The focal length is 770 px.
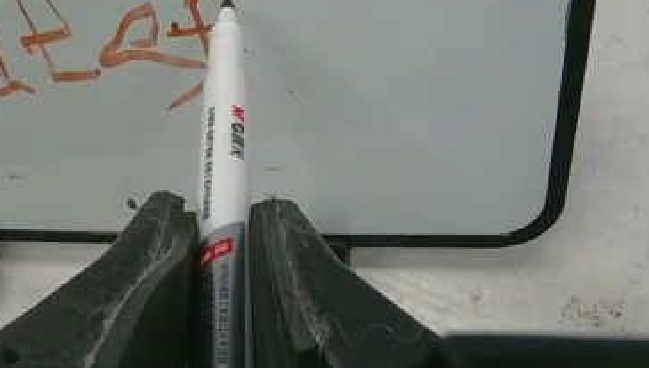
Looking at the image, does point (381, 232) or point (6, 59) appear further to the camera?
point (381, 232)

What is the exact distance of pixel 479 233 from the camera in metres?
0.261

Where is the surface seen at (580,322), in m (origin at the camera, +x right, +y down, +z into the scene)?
(0.084, 0.045, 0.272)

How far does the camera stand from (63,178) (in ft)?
0.840

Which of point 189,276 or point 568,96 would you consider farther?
point 568,96

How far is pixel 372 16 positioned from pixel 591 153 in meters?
0.123

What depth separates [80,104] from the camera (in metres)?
0.232

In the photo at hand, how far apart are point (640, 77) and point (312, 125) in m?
0.138

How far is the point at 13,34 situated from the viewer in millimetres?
215

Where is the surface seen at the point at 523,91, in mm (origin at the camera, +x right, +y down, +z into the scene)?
(54, -26, 219)

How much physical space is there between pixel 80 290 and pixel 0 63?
15.5 centimetres

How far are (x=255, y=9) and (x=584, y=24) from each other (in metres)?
0.085

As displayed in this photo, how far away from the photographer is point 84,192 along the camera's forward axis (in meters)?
0.260

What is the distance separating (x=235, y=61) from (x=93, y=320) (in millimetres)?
99

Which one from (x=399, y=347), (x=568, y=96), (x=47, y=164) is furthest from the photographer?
(x=47, y=164)

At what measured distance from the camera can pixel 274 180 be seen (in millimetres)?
249

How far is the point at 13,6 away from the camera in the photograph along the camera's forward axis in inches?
8.18

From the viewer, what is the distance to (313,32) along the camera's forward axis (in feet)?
0.687

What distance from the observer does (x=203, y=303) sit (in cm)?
11.4

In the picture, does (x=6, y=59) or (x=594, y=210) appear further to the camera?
(x=594, y=210)

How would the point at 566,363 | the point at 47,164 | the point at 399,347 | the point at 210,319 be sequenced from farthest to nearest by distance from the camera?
the point at 47,164, the point at 210,319, the point at 399,347, the point at 566,363

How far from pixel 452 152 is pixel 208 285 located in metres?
0.134

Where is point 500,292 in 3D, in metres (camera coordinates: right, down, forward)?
(0.059, 0.037, 0.278)
